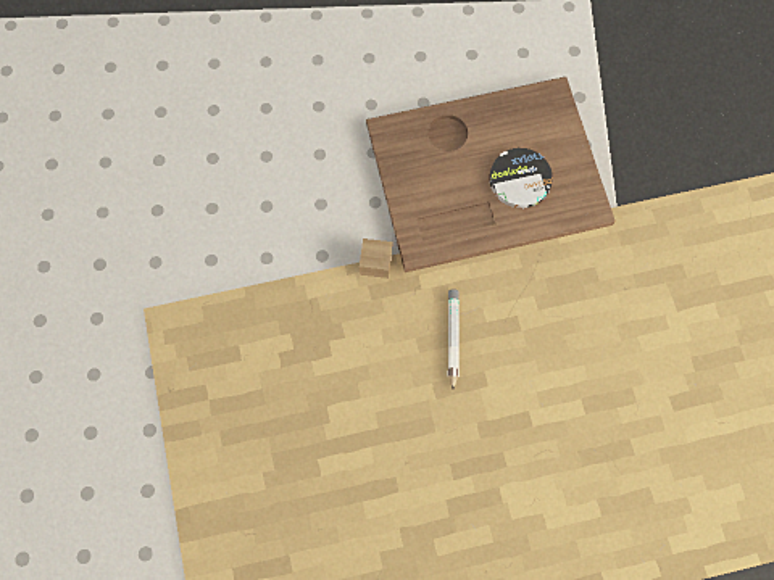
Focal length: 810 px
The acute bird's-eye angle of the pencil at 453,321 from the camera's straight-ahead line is 1°.
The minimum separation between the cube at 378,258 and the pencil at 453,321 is 5.3 centimetres.
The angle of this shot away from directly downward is 16°.
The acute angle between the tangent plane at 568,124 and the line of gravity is 90°.
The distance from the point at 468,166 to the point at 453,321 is 14.2 centimetres.
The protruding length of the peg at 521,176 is 0.7 centimetres.
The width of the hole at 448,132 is 3.6 centimetres.
